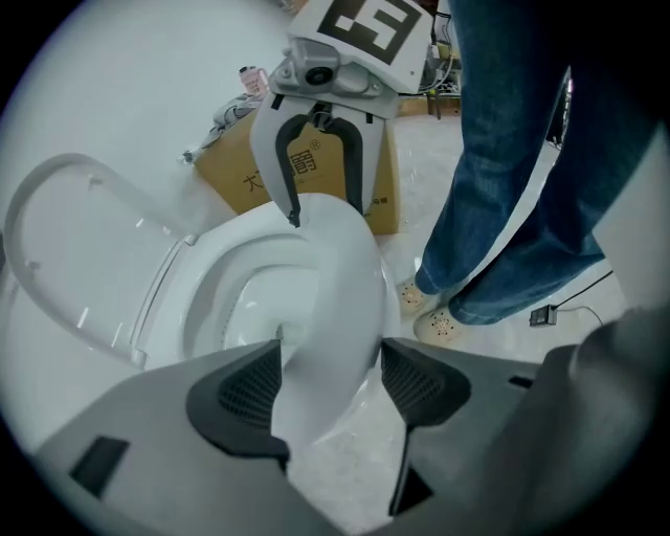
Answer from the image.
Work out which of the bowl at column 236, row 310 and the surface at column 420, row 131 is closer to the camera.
The bowl at column 236, row 310 is nearer.
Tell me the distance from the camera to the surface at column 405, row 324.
Roughly 47.6 centimeters.
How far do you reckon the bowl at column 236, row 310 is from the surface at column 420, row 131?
Somewhere around 196.4 centimeters.
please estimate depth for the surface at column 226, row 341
The camera is 33.9 centimeters from the surface at column 226, row 341.
